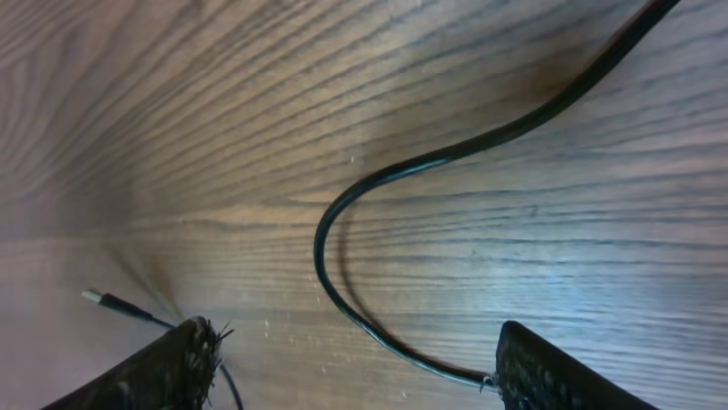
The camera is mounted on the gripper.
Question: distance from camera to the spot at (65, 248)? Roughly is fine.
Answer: 31 centimeters

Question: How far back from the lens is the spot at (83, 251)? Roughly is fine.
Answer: 30 centimeters

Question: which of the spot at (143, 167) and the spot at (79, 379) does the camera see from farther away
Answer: the spot at (79, 379)

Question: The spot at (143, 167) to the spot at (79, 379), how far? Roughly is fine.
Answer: 37 centimeters

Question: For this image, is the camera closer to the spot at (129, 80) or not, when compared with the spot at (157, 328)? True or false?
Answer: true

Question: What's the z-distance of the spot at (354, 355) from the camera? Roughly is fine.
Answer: 22 centimeters

